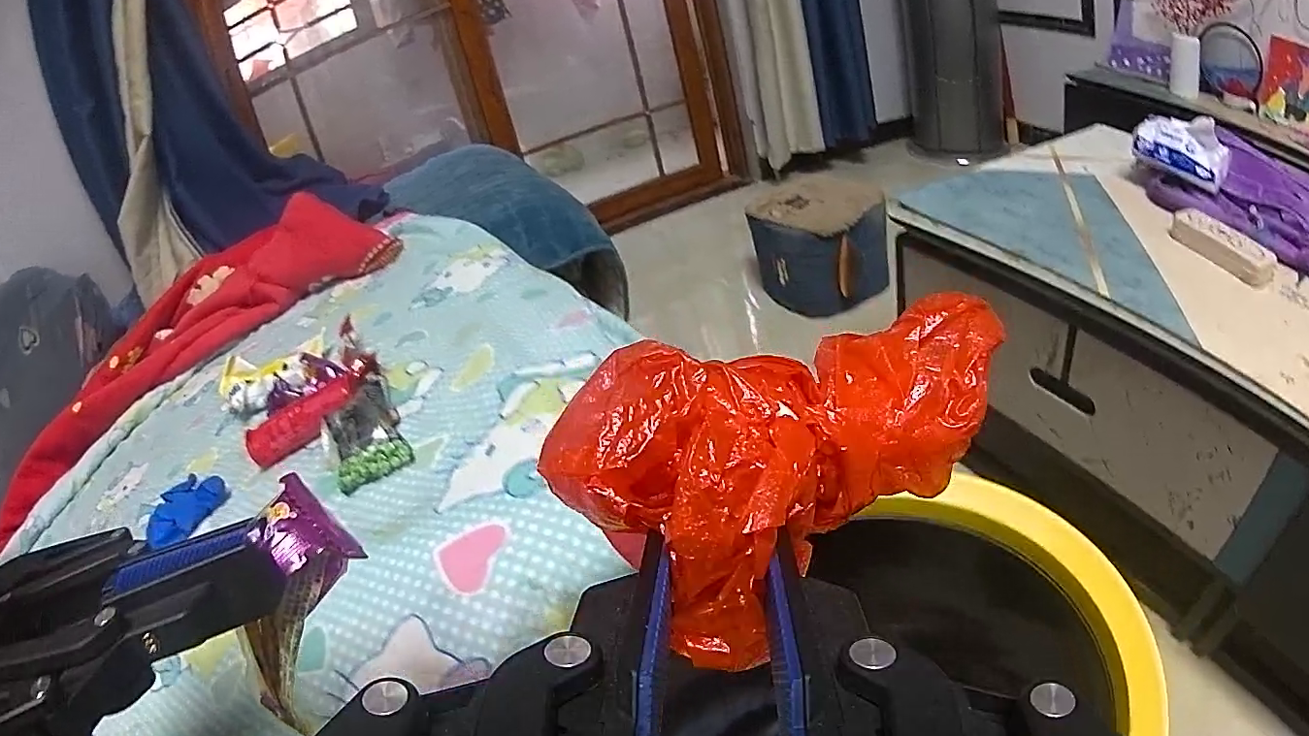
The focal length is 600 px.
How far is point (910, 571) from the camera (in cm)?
32.5
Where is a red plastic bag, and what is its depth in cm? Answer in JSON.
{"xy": [720, 457], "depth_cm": 10.8}
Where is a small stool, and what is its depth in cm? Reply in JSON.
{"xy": [817, 234], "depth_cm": 123.0}
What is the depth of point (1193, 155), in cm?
61.8
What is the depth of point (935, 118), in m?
2.029
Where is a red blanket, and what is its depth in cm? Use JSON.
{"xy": [250, 281], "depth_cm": 55.5}
